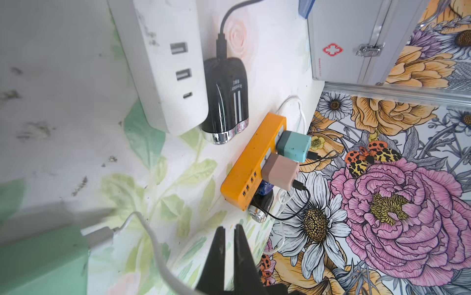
Query: how far ahead along the gripper direction is the orange power strip located at (x=241, y=183)
(Unit: centimeters) Round it.
Result: 12cm
Query: Ignoring left-right and up-down, how far ahead of the fingers along the approach axis is the white power strip located at (x=157, y=27) in centimeters? Round it.
Result: 4cm
Query: Check whether the end effector's approach axis comes within 4.6cm of the white power strip located at (x=157, y=27). True or false?
Result: false
